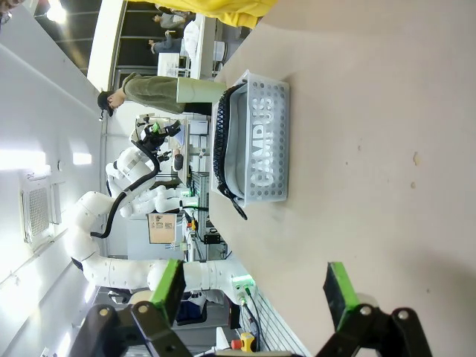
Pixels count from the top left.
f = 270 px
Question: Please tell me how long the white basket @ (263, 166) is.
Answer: I'd put the white basket @ (263, 166) at 19.8 centimetres.

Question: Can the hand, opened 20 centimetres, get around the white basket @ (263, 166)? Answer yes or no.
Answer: Yes

